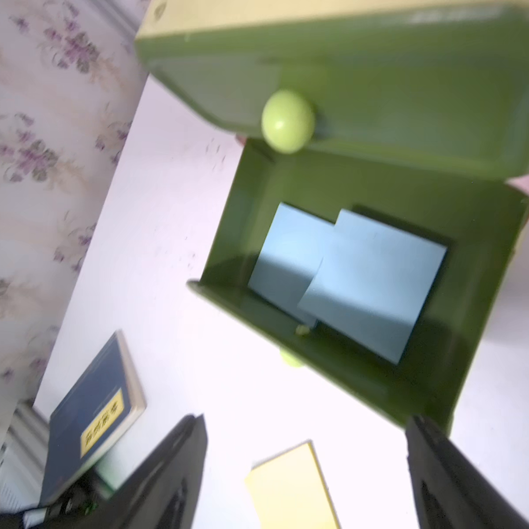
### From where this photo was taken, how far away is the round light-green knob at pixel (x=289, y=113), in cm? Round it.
I'd say 13 centimeters.

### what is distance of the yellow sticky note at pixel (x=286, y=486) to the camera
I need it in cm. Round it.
Close to 28 centimeters.

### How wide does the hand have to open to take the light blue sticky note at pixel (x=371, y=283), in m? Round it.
Maybe 0.08 meters.

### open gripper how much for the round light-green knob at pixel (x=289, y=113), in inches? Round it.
Probably around 1 inch.

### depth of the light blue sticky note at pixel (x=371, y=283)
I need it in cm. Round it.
That's 21 centimeters.

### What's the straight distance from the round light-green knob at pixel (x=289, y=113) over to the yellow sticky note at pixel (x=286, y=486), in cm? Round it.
Straight line: 30 centimeters.

